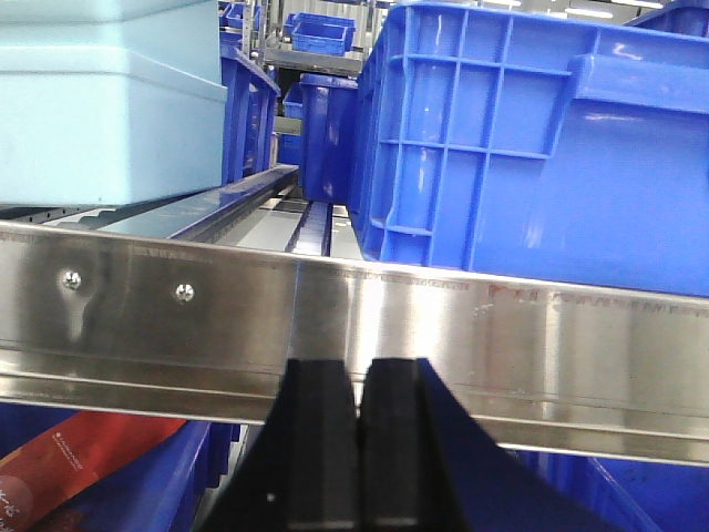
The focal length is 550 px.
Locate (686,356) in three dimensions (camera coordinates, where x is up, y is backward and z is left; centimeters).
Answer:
(-5.5, -28.4, -17.1)

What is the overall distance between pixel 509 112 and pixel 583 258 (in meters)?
0.104

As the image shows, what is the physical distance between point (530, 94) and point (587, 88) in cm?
3.1

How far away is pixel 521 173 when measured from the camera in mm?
336

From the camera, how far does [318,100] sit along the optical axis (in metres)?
0.737

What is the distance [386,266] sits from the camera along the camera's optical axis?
0.874 ft

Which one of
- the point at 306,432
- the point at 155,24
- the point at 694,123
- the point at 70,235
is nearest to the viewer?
the point at 306,432

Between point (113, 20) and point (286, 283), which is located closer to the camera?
point (286, 283)

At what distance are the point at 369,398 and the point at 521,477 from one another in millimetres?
32

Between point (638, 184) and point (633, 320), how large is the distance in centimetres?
10.0

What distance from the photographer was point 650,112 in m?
0.328

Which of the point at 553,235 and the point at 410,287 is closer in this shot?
the point at 410,287

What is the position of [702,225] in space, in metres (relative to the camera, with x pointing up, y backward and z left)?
(0.014, -0.344, -0.217)

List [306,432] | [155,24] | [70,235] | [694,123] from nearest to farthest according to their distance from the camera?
1. [306,432]
2. [70,235]
3. [694,123]
4. [155,24]

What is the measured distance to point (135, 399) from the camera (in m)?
0.275

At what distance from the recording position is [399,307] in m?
0.274

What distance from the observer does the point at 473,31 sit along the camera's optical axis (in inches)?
12.47

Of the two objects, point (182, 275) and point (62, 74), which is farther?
point (62, 74)

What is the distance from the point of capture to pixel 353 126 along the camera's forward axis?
2.432ft

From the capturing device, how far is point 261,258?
0.265m

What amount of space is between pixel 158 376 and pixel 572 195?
259 millimetres

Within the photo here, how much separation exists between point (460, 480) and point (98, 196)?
0.367 m

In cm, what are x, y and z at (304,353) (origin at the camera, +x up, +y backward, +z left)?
(-5.2, -27.2, 2.5)
